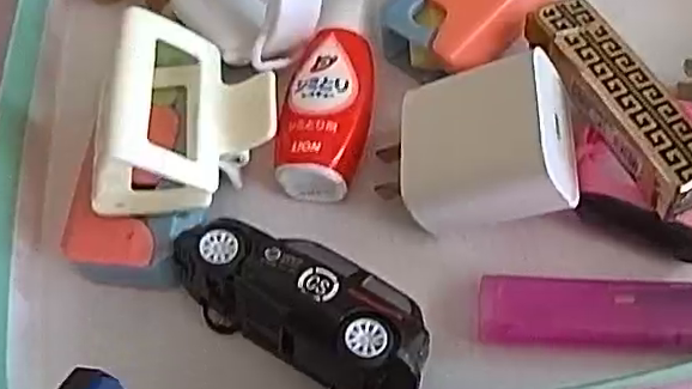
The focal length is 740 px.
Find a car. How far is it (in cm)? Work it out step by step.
Location: (302, 297)
Edges: (187, 229), (420, 387)
Span in pixels = sqrt((420 - 187)**2 + (387 - 229)**2) = 282 px
Physical span ~ 7.0 cm
Distance from the camera = focal length * physical span / span in pixels = 740 * 7.0 / 282 = 18.4 cm
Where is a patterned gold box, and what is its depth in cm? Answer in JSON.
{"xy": [624, 87], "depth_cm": 20.6}
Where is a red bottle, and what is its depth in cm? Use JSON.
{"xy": [328, 114], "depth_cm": 21.5}
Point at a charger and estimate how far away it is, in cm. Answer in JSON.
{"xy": [489, 153], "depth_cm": 19.1}
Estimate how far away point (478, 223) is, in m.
0.203
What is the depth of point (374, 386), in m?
0.176
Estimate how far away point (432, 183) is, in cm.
19.6
